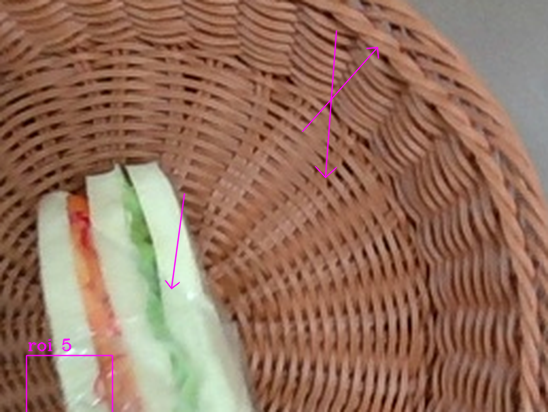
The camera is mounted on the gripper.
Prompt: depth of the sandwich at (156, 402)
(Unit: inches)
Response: ~9.1 inches

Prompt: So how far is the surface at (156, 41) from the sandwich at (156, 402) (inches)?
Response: ~5.3 inches

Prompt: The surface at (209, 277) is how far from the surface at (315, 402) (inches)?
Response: ~2.5 inches

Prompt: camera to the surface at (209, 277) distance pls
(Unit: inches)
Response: ~12.0 inches

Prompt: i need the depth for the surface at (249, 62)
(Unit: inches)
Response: ~11.9 inches

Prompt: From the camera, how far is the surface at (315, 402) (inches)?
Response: ~12.2 inches

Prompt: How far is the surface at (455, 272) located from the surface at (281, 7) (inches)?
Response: ~4.2 inches

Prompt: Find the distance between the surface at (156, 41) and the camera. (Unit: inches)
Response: ~11.9 inches

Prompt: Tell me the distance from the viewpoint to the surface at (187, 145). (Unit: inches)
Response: ~12.0 inches

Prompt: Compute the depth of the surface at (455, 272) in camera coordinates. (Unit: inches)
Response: ~11.5 inches

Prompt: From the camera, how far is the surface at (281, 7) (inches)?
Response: ~10.6 inches

